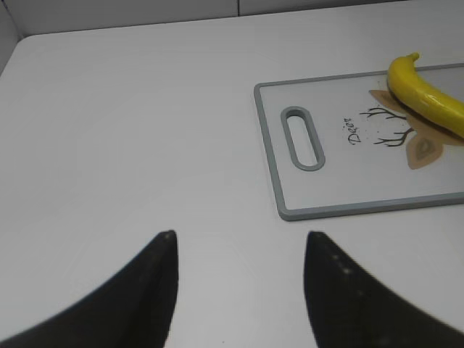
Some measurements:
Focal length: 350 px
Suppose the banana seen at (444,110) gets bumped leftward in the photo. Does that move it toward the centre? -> yes
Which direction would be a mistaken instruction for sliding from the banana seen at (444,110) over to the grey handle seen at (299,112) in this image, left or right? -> right
